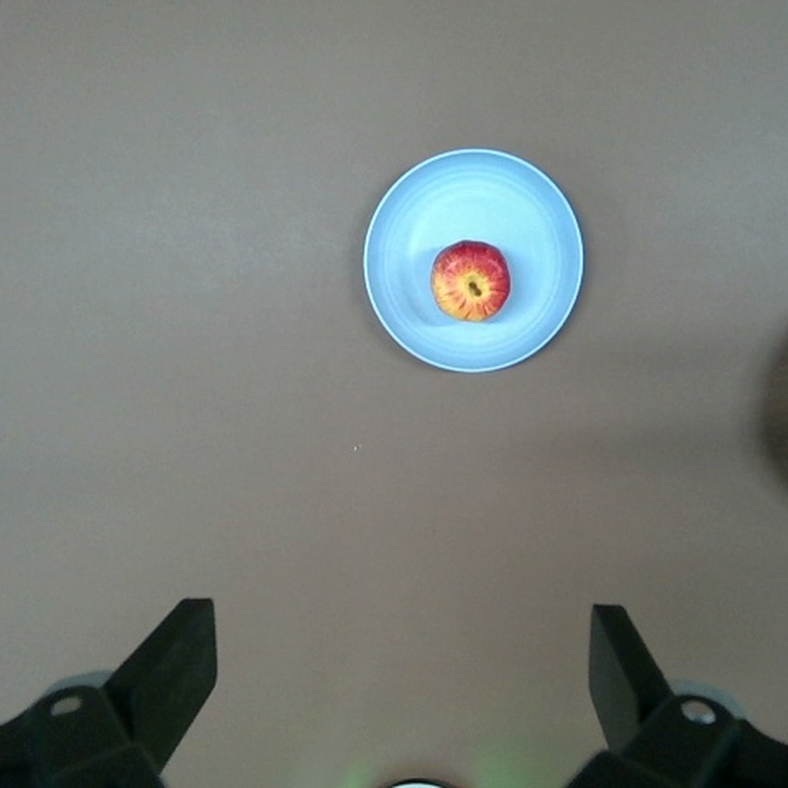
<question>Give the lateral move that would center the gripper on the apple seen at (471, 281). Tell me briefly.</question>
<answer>Maybe 1.3 inches to the right.</answer>
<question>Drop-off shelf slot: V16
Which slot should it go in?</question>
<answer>It should go in slot V16.</answer>
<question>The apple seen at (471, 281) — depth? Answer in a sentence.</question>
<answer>The depth is 21.2 inches.</answer>
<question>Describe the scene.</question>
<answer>A red and yellow apple sits on a round light blue plate on a plain grey-brown surface. Two black gripper fingers reach in from the bottom corners. Part of a blurry brown object shows at the right edge, and a bit of a round, dark-rimmed object shows at the bottom.</answer>
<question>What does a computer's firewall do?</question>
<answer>It filters network traffic to block unwanted connections.</answer>
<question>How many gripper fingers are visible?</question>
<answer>Two.</answer>
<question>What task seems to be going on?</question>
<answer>It looks like a gripper is either picking an apple up from a plate or has just put it there.</answer>
